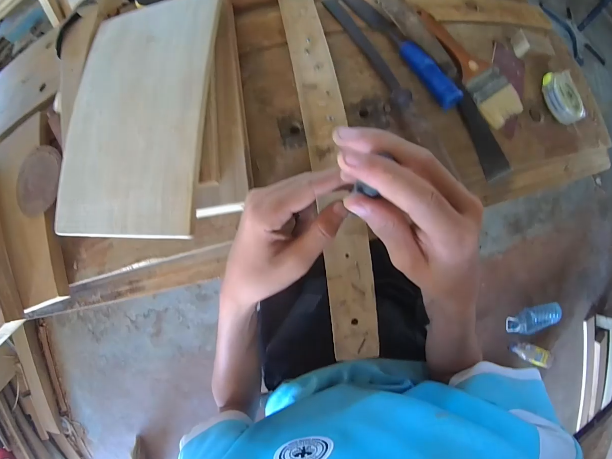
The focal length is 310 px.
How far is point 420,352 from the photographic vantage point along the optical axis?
331 mm

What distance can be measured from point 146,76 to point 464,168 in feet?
1.082

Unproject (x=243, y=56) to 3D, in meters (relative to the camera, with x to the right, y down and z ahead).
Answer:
(-0.065, -0.197, 0.306)

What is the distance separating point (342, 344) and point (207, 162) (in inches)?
7.79

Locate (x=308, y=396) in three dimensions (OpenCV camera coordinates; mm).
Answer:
(8, 195, 324)

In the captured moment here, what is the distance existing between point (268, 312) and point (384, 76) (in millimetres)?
358

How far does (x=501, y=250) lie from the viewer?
102.1 cm

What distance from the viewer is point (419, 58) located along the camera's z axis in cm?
28.0

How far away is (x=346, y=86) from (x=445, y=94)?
10.5 centimetres

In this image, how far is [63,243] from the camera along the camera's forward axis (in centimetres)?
29.2

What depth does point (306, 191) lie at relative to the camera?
0.650ft

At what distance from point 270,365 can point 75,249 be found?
28.7 cm

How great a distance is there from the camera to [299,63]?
28.9 cm

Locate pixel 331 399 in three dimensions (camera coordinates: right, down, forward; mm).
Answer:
(32, 185, 303)

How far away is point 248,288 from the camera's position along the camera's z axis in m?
0.218

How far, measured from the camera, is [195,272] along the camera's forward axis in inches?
12.08

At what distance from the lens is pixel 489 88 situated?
0.283 meters

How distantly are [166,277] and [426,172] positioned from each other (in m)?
0.280
